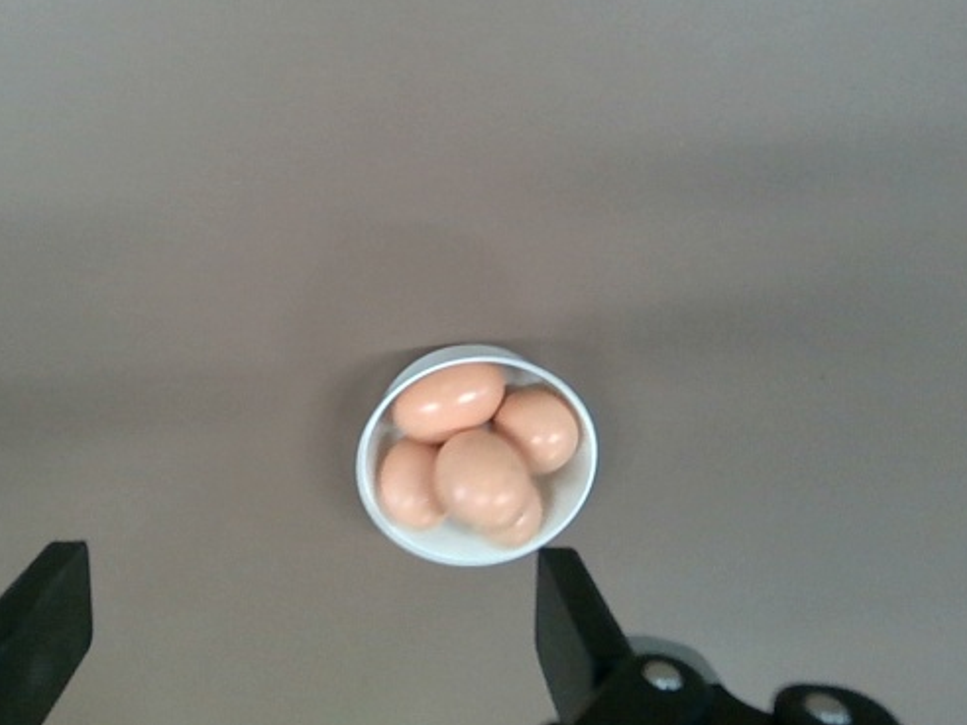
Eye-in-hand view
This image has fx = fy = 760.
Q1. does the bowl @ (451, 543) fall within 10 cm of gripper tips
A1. no

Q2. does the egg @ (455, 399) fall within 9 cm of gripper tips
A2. no

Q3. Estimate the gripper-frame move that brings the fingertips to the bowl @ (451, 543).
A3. right by 5.5 cm / down by 10.2 cm / forward by 22.4 cm

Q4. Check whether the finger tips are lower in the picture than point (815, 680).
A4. no

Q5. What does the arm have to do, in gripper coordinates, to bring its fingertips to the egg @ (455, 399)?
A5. right by 5.5 cm / down by 2.1 cm / forward by 21.2 cm

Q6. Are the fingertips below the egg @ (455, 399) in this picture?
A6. yes

